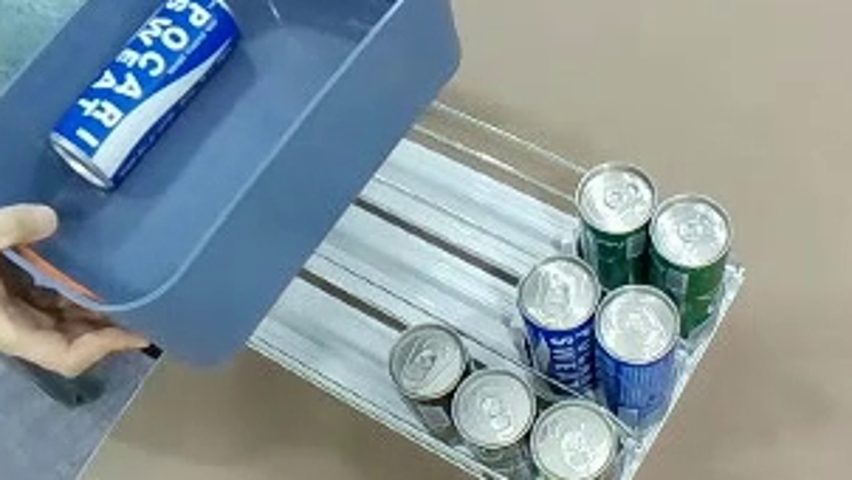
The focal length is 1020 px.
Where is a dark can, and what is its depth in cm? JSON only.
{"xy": [557, 300], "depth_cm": 61.7}
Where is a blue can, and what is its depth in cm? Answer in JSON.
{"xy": [105, 134], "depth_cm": 59.9}
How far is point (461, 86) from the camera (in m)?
0.856
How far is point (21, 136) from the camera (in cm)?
59.5
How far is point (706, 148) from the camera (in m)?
0.793
